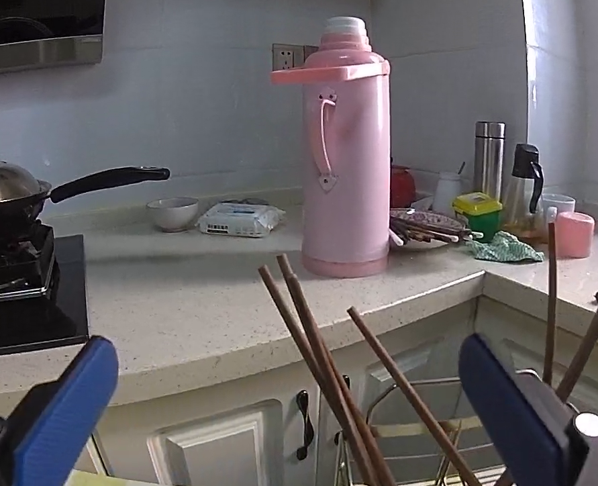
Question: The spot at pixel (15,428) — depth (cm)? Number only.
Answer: 6.6

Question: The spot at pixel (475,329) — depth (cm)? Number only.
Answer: 65.9

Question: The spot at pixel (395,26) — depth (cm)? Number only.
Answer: 99.7

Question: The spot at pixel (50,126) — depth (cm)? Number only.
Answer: 76.3

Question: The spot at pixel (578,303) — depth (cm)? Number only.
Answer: 46.4

